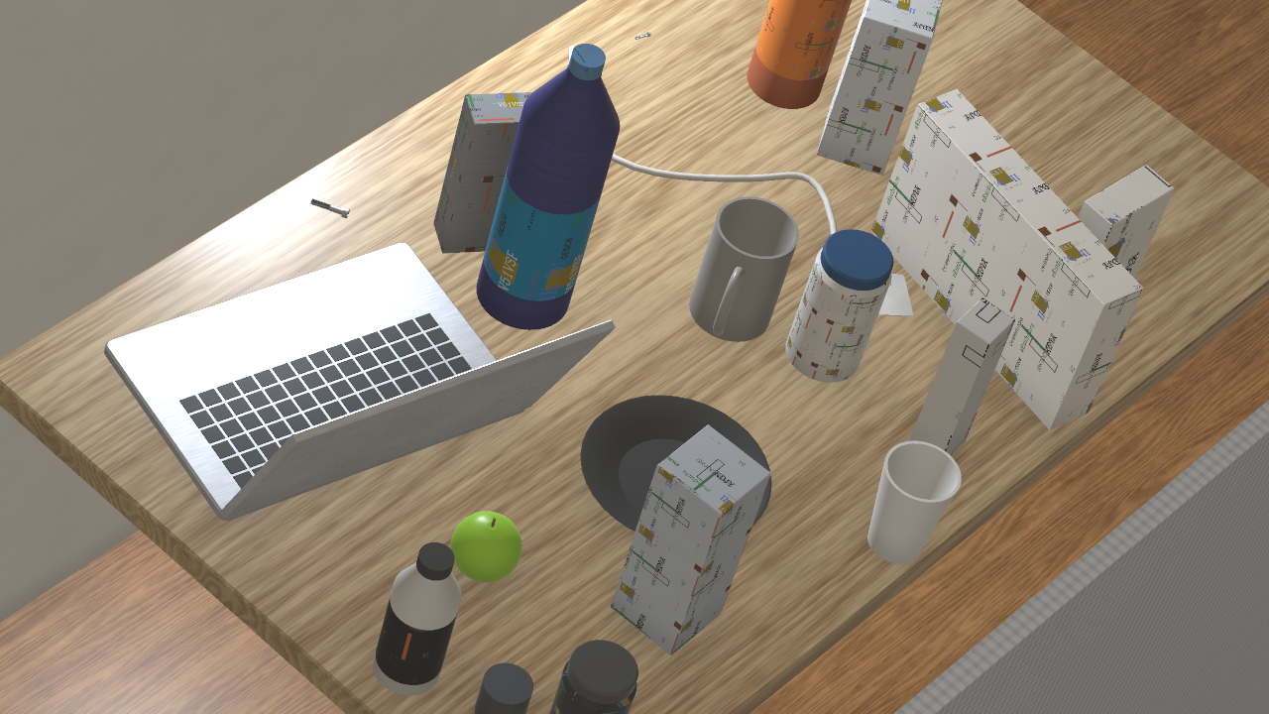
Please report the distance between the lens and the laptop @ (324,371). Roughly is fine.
Roughly 3.5m.
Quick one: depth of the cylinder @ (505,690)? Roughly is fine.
Roughly 3.3m.
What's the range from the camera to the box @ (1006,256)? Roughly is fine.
Roughly 3.6m.
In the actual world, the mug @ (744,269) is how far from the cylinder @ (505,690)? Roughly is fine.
Roughly 0.5m.
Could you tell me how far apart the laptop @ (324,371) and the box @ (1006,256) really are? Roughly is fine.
Roughly 0.6m.
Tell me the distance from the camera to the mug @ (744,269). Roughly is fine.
Roughly 3.6m.
